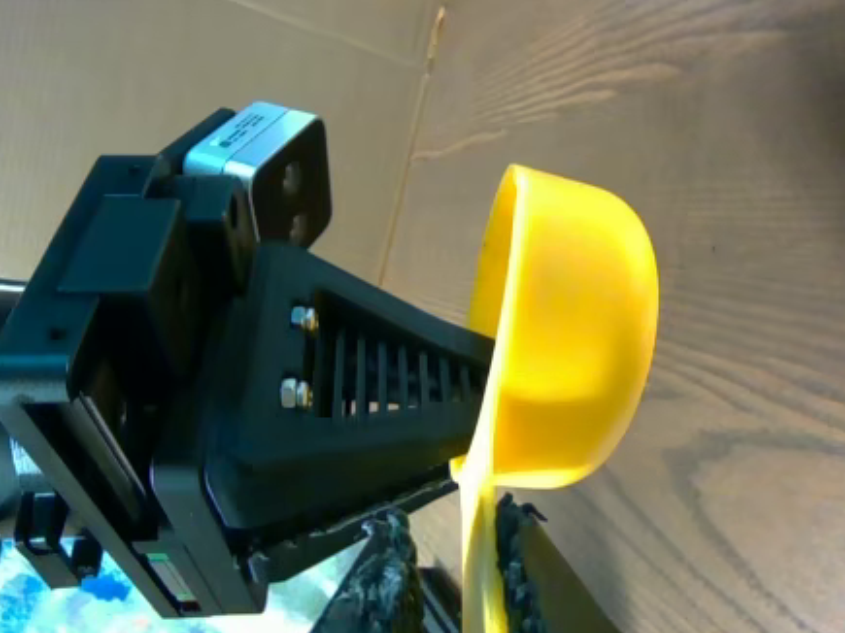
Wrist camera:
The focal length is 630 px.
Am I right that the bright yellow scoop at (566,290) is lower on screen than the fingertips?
no
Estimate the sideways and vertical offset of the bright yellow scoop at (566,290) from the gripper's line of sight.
right 0.9 in and up 1.4 in
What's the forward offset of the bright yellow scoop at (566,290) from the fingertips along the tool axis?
1.2 in
